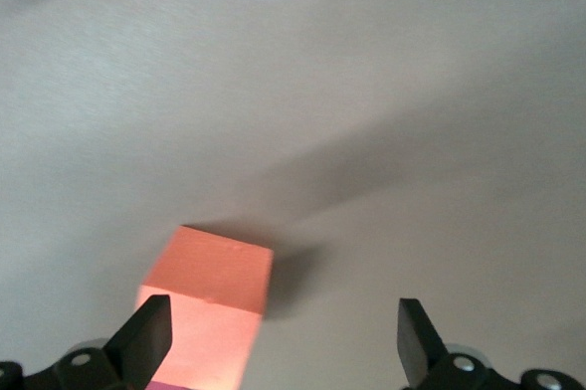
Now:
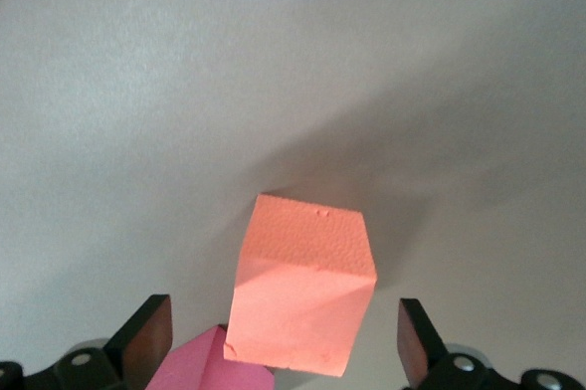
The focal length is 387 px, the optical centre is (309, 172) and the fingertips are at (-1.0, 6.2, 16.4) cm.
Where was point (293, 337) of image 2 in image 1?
[188, 360]
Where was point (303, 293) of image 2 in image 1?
[197, 322]
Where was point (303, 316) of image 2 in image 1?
[197, 342]
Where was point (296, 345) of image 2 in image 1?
[192, 367]
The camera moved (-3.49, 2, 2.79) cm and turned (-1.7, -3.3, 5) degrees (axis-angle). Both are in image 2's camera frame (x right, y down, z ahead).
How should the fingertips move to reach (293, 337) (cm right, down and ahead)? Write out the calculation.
Same point in image 1: (188, 360)
Lens distortion: small
With the camera's turn undone = (188, 360) rotated by (1.7, 3.3, -5) degrees = (229, 352)
Shift in x = 229 - 293 = -64 px
Pixels from centre = 229 - 309 = -80 px
Depth = (focal length * move right - pixels from centre * move ahead) / shift = (387 * (-3.49) - (-80) * 2.79) / (-64) = (-1350.63 - (-223.2)) / (-64) = -1127.43 / (-64) = 17.6 cm
Right of the camera = (x - centre x) * depth / focal length = (293 - 309) * 17.6 / 387 = -0.7 cm
Down from the camera = (y - centre y) * depth / focal length = (337 - 172) * 17.6 / 387 = 7.5 cm
Offset = (right, down, depth) - fingertips = (-0.7, 7.5, 17.6) - (-1.0, 6.2, 16.4) = (0.3, 1.3, 1.2) cm
Between the fingers? maybe
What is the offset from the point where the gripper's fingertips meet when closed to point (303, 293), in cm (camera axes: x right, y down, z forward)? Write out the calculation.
Same point in image 1: (197, 322)
Lens distortion: small
With the camera's turn undone = (197, 322) rotated by (1.7, 3.3, -5) degrees = (234, 315)
Shift in x = 234 - 303 = -69 px
Pixels from centre = 234 - 309 = -75 px
Depth = (focal length * move right - pixels from centre * move ahead) / shift = (387 * (-3.49) - (-75) * 2.79) / (-69) = (-1350.63 - (-209.25)) / (-69) = -1141.38 / (-69) = 16.5 cm
Right of the camera = (x - centre x) * depth / focal length = (303 - 309) * 16.5 / 387 = -0.3 cm
Down from the camera = (y - centre y) * depth / focal length = (293 - 172) * 16.5 / 387 = 5.2 cm
Offset = (right, down, depth) - fingertips = (-0.3, 5.2, 16.5) - (-1.0, 6.2, 16.4) = (0.7, -1.0, 0.1) cm
Between the fingers? maybe
